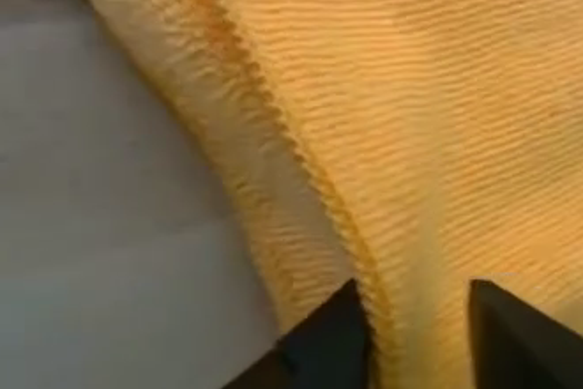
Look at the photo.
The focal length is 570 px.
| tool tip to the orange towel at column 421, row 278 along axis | 0.6 centimetres |
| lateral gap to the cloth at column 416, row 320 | left by 0.1 centimetres |
